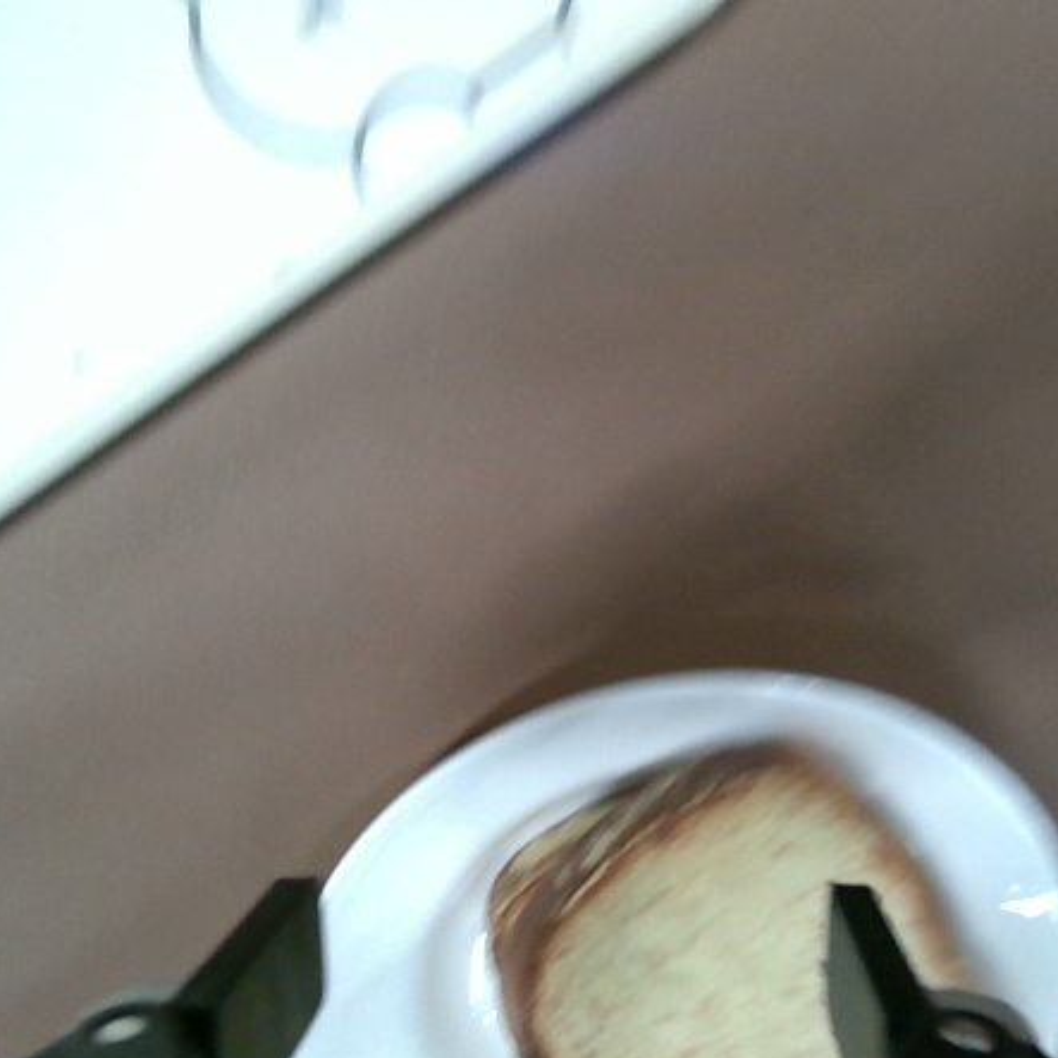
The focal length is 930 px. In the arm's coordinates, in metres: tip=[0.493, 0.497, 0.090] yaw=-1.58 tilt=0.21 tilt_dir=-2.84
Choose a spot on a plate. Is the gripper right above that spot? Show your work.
Plate: at (407, 1056)
Spot straight below the gripper: (577, 713)
Error right in the image ≈ -0.055 m
Error up in the image ≈ -0.110 m
Image right, in the arm's axes = (cos(yaw), sin(yaw)) = (cos(-1.58), sin(-1.58)) = (-0.009, -1.000)
Image up, in the arm's axes = (-sin(yaw), cos(yaw)) = (1.000, -0.009)
Move = error right * image right + error up * image up = -0.055 * (-0.009, -1.000) + (-0.110) * (1.000, -0.009) = (-0.110, 0.056) m
Goal = tip + move = (0.493, 0.497) + (-0.110, 0.056) = (0.383, 0.553) m
Distance to move = sqrt((-0.110)^2 + 0.056^2) = 0.123 m
Lined up (within 0.02 m)? 0.123 >= 0.02, so no
